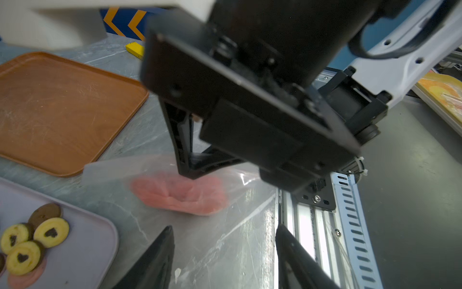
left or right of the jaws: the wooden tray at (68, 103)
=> left
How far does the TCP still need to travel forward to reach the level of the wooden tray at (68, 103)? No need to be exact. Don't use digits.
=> two hundred forty-eight millimetres
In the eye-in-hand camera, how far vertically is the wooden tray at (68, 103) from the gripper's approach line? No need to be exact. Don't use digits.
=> up: eight millimetres
